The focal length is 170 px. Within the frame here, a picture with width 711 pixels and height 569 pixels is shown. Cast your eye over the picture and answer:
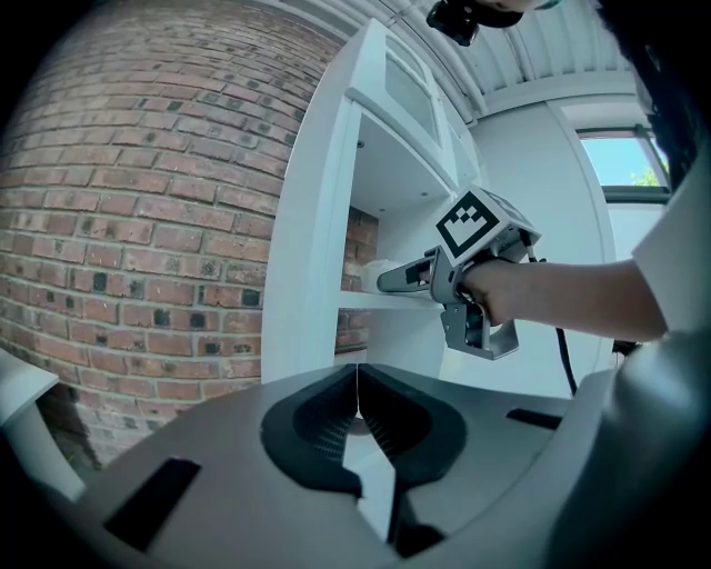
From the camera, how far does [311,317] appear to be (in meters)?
0.134

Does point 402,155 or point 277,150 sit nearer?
point 402,155

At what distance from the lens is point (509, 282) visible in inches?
4.82

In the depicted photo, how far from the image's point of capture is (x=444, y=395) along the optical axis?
61 mm

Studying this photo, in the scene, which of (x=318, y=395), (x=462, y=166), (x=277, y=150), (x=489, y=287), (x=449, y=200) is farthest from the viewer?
(x=462, y=166)

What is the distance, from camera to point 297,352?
0.138 metres

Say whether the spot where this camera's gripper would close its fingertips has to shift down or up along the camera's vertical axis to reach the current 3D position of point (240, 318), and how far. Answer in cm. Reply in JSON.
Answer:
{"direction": "down", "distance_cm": 2.7}

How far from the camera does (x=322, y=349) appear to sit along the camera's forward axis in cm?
13.8

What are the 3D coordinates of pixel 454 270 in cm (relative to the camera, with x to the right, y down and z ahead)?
(9.2, -1.2, 14.3)

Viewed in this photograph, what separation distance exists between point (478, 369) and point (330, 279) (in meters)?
0.703

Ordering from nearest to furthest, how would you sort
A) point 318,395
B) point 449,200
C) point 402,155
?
point 318,395 < point 402,155 < point 449,200

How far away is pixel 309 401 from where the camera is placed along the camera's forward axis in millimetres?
62

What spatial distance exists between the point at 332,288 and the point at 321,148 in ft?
0.514

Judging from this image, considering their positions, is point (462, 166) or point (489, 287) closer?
point (489, 287)

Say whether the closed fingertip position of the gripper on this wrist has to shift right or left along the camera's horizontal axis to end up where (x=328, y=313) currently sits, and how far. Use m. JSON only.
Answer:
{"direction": "left", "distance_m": 0.032}

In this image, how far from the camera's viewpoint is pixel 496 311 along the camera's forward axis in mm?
132

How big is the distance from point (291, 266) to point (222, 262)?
26.8 cm

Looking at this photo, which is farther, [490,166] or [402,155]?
[490,166]

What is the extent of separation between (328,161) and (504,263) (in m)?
0.193

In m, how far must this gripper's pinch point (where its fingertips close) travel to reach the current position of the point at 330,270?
0.078

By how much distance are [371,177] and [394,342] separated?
1.219ft

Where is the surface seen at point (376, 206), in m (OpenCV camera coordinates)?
(0.052, -0.201, 0.408)

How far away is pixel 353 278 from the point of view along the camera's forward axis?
0.543 m

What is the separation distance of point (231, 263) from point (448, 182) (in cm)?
50.4

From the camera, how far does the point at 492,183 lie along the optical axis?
754 mm

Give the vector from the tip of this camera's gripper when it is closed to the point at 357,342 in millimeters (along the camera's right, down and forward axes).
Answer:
(-3, 151, 452)

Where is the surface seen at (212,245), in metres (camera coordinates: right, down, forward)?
(-0.315, -0.086, 0.298)
